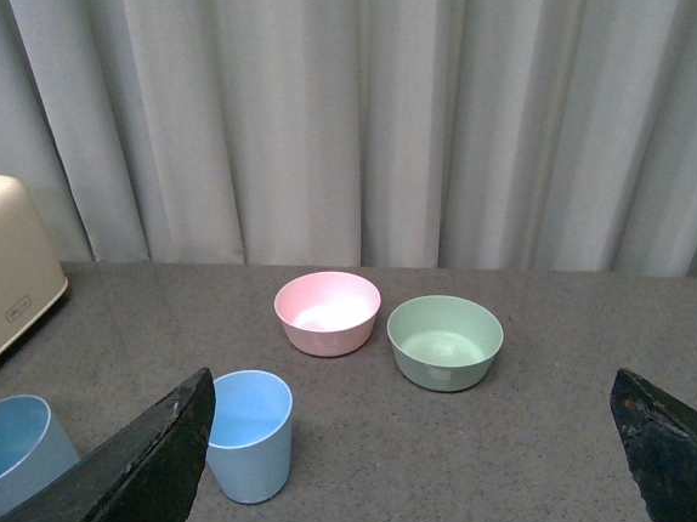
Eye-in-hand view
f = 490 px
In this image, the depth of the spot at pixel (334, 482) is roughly 39.6 cm.
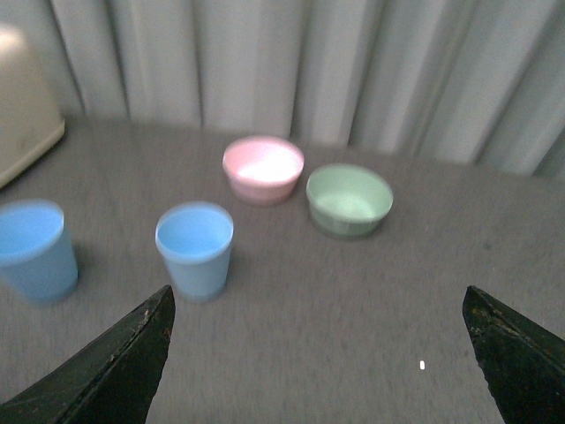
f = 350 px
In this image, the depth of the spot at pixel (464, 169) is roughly 65.4 cm.
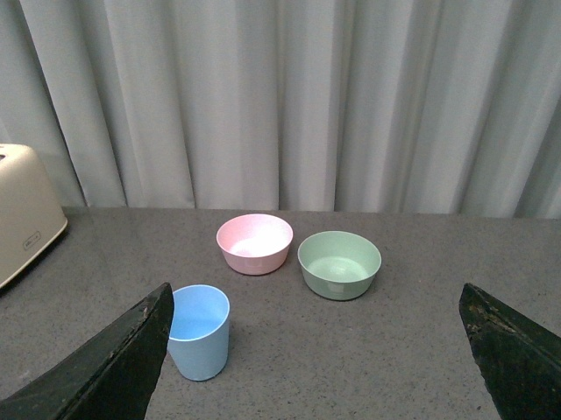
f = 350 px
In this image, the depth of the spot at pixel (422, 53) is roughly 58.8 cm.
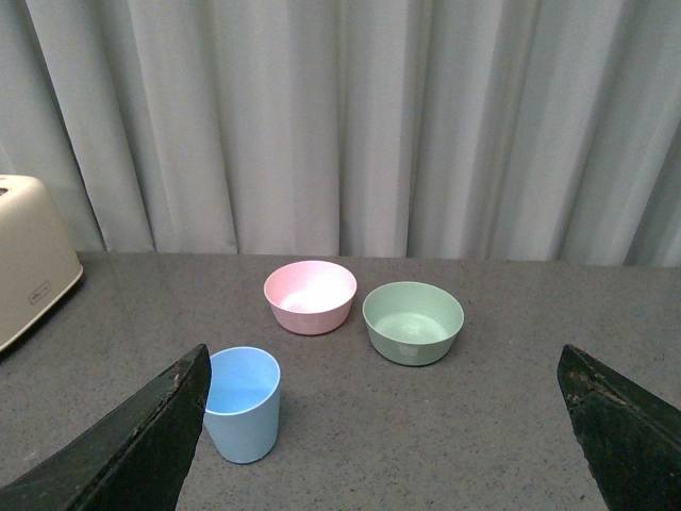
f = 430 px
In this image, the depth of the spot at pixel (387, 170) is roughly 63.7 cm.
